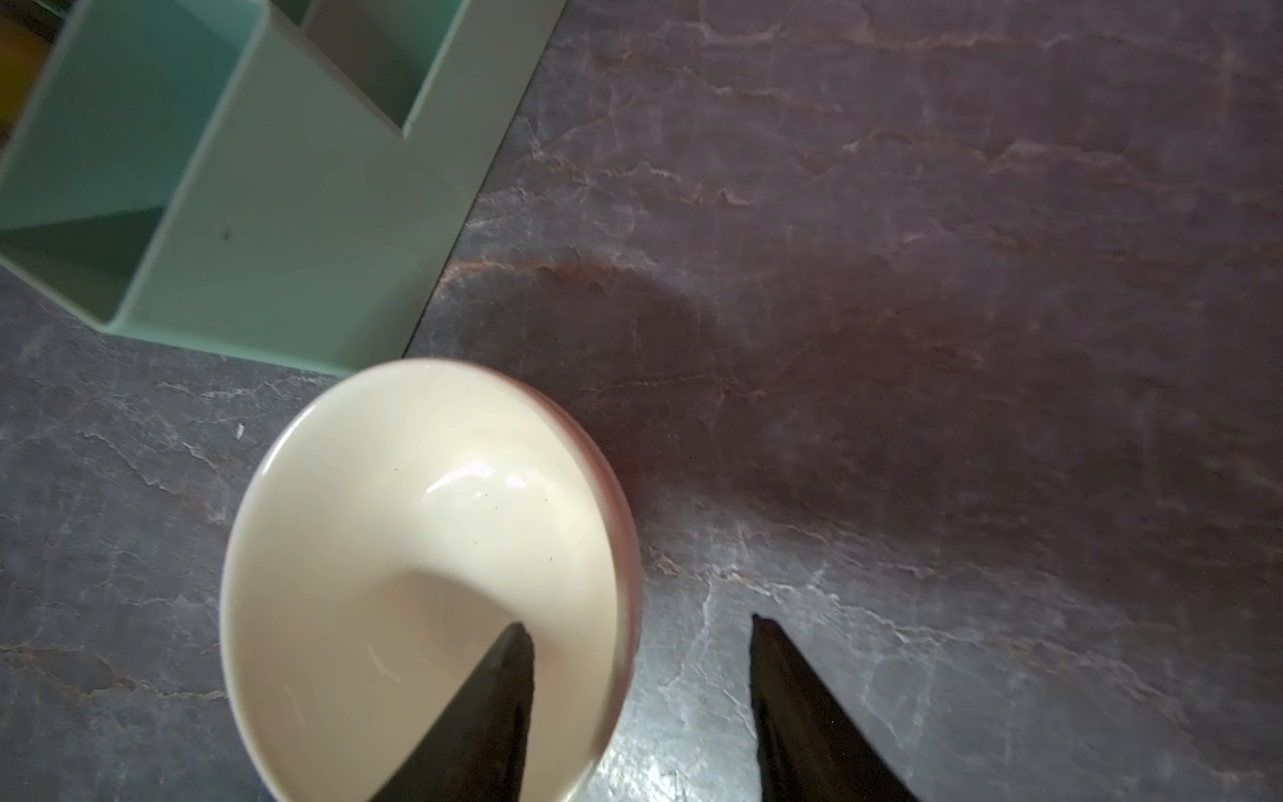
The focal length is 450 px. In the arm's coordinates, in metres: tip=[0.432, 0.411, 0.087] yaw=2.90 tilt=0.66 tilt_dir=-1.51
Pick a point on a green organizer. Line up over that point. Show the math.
Green organizer: pixel (278, 228)
Spot straight below the gripper: (640, 643)
Gap right in the image ≈ -0.102 m
Gap up in the image ≈ 0.096 m
Image right, in the arm's axes = (cos(yaw), sin(yaw)) = (cos(2.90), sin(2.90)) = (-0.971, 0.239)
Image up, in the arm's axes = (-sin(yaw), cos(yaw)) = (-0.239, -0.971)
Move = gap right · image right + gap up · image up = -0.102 · (-0.971, 0.239) + 0.096 · (-0.239, -0.971) = (0.076, -0.118) m
Goal = tip + move = (0.432, 0.411) + (0.076, -0.118) = (0.508, 0.293) m
Distance to move = √(0.076² + (-0.118)²) = 0.140 m
Lined up already (within 0.02 m)? 0.140 ≥ 0.02, so no
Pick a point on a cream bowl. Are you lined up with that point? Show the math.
Cream bowl: pixel (416, 528)
Spot straight below the gripper: (640, 643)
Gap right in the image ≈ -0.094 m
Gap up in the image ≈ 0.015 m
Image right, in the arm's axes = (cos(yaw), sin(yaw)) = (cos(2.90), sin(2.90)) = (-0.971, 0.239)
Image up, in the arm's axes = (-sin(yaw), cos(yaw)) = (-0.239, -0.971)
Move = gap right · image right + gap up · image up = -0.094 · (-0.971, 0.239) + 0.015 · (-0.239, -0.971) = (0.088, -0.037) m
Goal = tip + move = (0.432, 0.411) + (0.088, -0.037) = (0.520, 0.374) m
Distance to move = √(0.088² + (-0.037)²) = 0.095 m
Lined up (within 0.02 m)? 0.095 ≥ 0.02, so no
